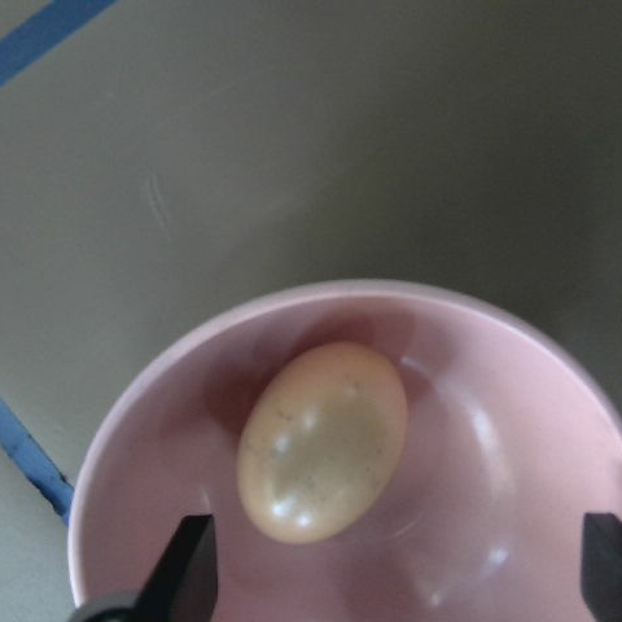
[request] Does the egg span more than 30 millimetres in width?
[reply] Yes.
[request] Measured against the egg, does the pink bowl at (518, 447) sit left or right in the frame?
[reply] Right.
